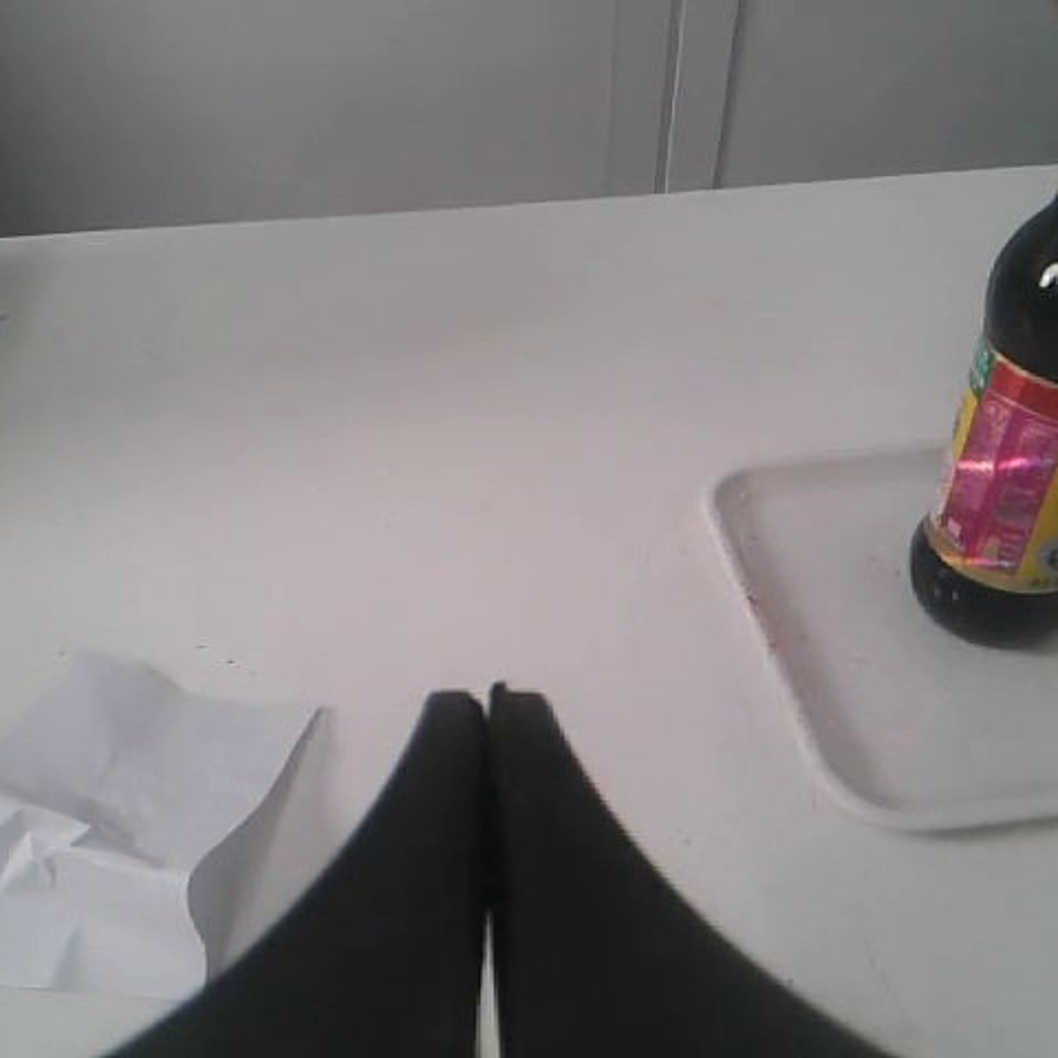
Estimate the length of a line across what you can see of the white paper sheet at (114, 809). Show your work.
Real span ≈ 12.5 cm
Endpoints: (70, 990), (149, 671)
Apparent span = √((149 − 70)² + (990 − 671)²) = 329 px
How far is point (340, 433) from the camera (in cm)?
56.9
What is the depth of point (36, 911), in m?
0.37
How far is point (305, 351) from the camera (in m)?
0.62
